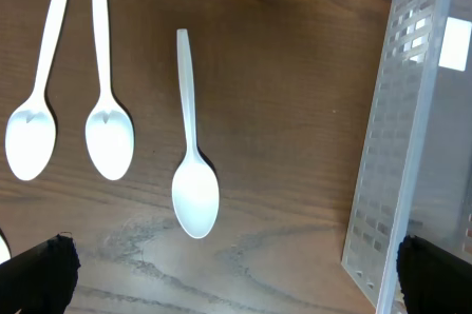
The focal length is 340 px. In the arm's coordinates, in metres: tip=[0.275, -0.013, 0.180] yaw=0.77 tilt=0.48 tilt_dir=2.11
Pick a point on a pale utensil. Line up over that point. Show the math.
Pale utensil: at (31, 128)
Where the gripper would land: (205, 177)
Offset right in the image ≈ -0.137 m
Offset up in the image ≈ 0.038 m
Image right, in the arm's axes = (cos(yaw), sin(yaw)) = (cos(0.77), sin(0.77)) = (0.718, 0.696)
Image up, in the arm's axes = (-sin(yaw), cos(yaw)) = (-0.696, 0.718)
Move = offset right × image right + offset up × image up = -0.137 × (0.718, 0.696) + 0.038 × (-0.696, 0.718) = (-0.125, -0.068) m
Target = tip + move = (0.275, -0.013) + (-0.125, -0.068) = (0.150, -0.081) m
Length of the move = √((-0.125)² + (-0.068)²) = 0.142 m
Already lined up (within 0.02 m)? 0.142 ≥ 0.02, so no
